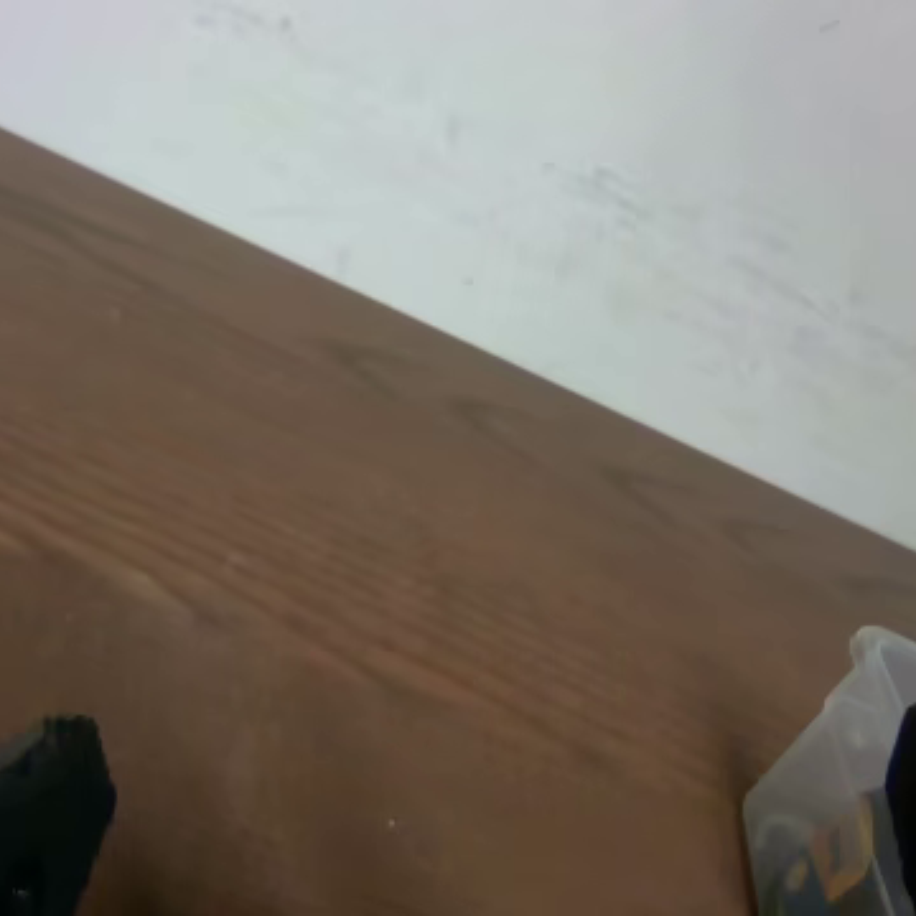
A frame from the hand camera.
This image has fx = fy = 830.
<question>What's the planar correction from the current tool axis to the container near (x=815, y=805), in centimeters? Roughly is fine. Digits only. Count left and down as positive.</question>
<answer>[-13, 18]</answer>
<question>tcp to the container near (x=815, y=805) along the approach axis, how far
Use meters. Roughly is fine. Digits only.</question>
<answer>0.15</answer>
